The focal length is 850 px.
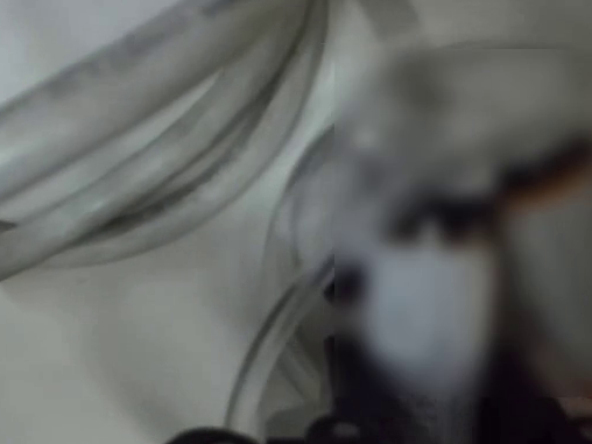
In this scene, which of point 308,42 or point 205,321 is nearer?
point 308,42

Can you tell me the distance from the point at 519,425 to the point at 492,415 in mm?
14

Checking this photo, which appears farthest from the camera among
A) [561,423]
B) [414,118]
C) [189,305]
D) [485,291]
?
[189,305]

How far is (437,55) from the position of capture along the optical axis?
0.573ft

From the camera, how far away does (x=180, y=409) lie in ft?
0.691

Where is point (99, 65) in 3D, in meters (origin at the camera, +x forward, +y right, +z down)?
(0.090, -0.020, -0.016)

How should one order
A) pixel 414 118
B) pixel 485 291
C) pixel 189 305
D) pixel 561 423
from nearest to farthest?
pixel 561 423 < pixel 485 291 < pixel 414 118 < pixel 189 305

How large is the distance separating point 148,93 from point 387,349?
7.8 cm

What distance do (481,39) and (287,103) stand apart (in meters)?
0.042

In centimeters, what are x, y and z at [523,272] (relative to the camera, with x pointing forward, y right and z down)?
(15.5, 4.1, 0.9)

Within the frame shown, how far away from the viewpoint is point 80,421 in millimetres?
211

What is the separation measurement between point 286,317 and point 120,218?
1.71 inches

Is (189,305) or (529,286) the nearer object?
(529,286)

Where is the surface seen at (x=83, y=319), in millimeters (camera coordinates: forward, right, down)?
(198, -50, 23)

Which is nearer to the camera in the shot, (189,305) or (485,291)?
(485,291)

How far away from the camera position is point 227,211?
0.184m

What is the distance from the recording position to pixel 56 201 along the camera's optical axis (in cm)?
16.7

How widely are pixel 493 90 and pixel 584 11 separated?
2.3 cm

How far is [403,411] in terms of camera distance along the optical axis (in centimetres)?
15.4

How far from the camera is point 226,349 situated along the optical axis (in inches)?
8.01

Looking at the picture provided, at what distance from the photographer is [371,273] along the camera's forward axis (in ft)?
0.506

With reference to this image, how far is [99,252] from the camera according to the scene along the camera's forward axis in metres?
0.180

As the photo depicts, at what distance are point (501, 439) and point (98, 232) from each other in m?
0.089
